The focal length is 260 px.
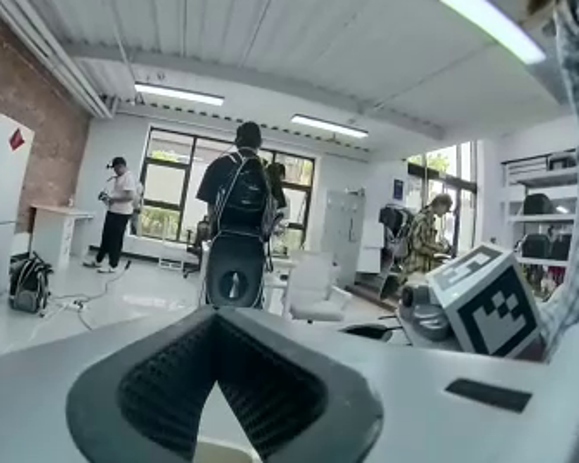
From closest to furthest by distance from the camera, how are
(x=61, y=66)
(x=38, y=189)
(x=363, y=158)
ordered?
(x=61, y=66)
(x=38, y=189)
(x=363, y=158)

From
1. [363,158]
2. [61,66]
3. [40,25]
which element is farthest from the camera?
[363,158]

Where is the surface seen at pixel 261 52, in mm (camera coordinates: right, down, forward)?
(-210, -1950, 2470)

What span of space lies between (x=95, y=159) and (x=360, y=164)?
5174 mm

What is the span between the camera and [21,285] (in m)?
1.332

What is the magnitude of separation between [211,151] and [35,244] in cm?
326.7

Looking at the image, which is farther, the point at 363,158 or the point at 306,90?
the point at 363,158

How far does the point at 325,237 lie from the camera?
515.7cm

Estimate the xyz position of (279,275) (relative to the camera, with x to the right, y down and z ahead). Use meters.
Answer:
(-0.088, 0.406, 2.456)

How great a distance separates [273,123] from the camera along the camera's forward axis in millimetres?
4559

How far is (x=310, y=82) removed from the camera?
3.052m

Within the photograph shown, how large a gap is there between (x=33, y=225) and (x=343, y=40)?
439.5 centimetres

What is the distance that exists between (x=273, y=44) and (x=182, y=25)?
38.36 inches

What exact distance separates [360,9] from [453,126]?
2921 millimetres

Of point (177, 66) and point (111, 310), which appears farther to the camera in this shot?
point (177, 66)

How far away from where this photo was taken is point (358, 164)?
542.0cm

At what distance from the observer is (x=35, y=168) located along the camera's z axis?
2248 millimetres

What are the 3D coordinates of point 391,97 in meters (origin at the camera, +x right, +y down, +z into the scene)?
(1.442, -1.716, 3.274)

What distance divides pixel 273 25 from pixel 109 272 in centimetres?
362.3

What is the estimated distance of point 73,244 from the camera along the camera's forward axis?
3.088 m

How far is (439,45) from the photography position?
6.982 ft

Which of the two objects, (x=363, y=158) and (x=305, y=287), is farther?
(x=363, y=158)

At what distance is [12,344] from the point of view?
3.303 feet
